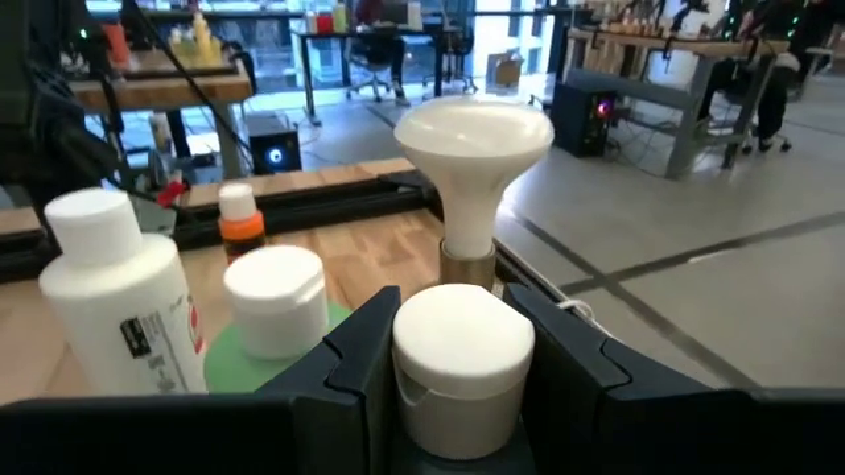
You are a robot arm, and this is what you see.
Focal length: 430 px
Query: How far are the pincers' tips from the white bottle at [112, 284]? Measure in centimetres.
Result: 14.2
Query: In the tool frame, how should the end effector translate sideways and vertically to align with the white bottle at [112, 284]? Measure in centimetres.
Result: 13.1 to the left and 2.1 down
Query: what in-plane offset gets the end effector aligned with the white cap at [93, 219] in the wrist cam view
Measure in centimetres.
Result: 13.5 to the left and 0.4 up
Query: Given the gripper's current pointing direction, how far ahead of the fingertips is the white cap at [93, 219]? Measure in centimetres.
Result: 5.7
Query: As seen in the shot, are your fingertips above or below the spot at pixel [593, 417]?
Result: above
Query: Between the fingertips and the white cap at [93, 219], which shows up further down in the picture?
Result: the fingertips
